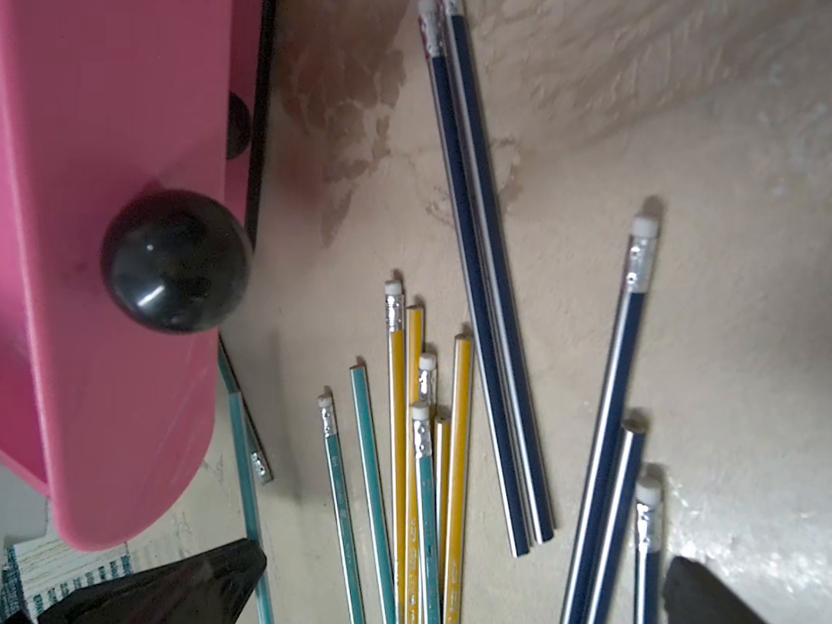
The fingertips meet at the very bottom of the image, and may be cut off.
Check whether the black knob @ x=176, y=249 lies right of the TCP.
Nope
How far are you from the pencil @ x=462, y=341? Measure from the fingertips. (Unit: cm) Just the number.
10.8
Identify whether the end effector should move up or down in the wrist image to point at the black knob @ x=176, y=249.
up
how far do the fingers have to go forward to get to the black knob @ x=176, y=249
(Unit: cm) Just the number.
4.0
